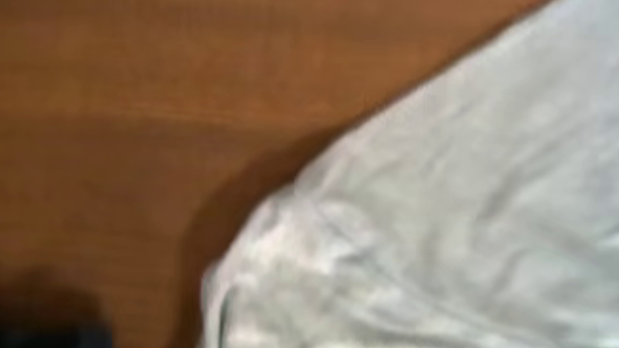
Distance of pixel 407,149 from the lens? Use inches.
10.6 in

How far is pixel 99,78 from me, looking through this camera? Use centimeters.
27.0 cm

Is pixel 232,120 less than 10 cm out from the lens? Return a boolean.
false

